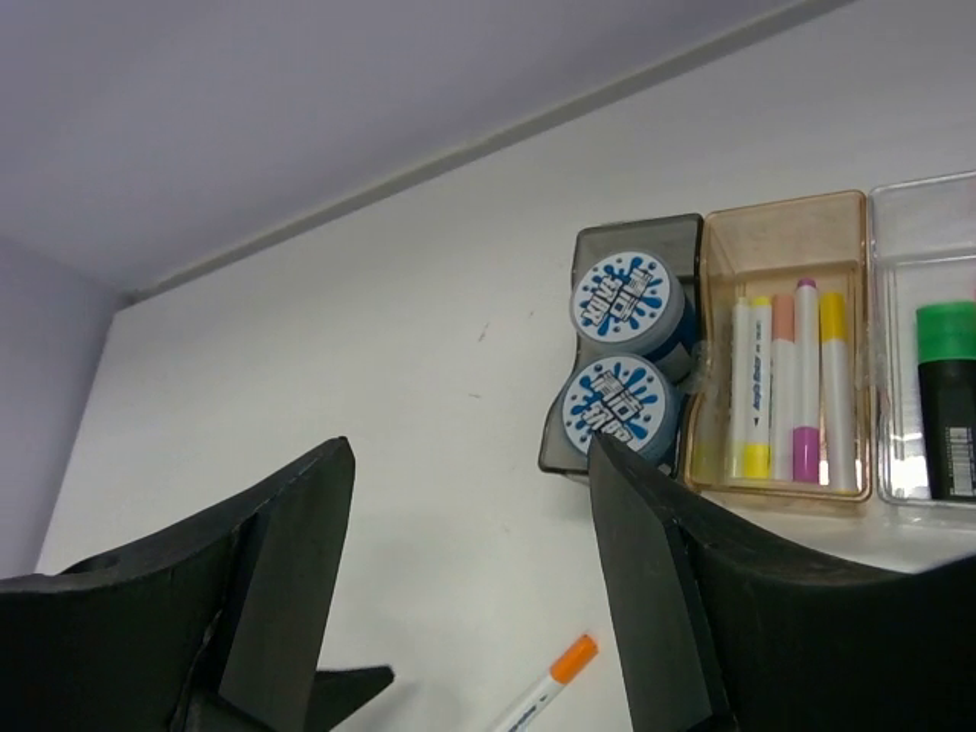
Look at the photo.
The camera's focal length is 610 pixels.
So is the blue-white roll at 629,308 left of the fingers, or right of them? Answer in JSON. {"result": "right"}
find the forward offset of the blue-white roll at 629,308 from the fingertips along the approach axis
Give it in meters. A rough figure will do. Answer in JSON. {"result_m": 0.16}
